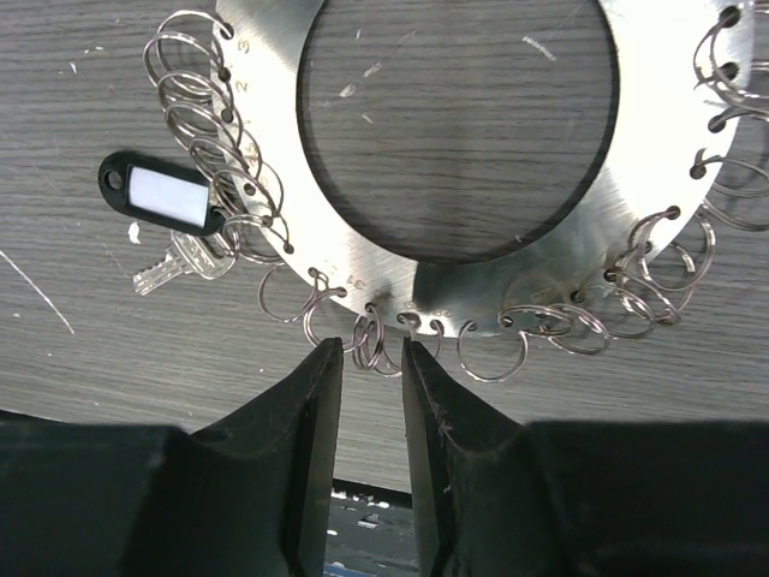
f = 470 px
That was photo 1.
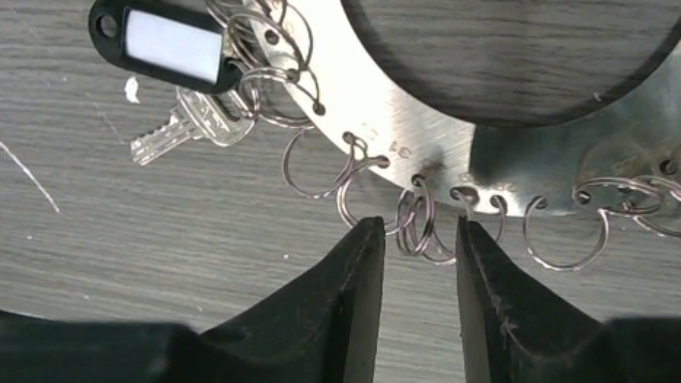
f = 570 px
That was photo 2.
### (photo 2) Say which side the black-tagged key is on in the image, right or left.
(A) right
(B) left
(B)

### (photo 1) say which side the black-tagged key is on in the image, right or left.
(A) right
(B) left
(B)

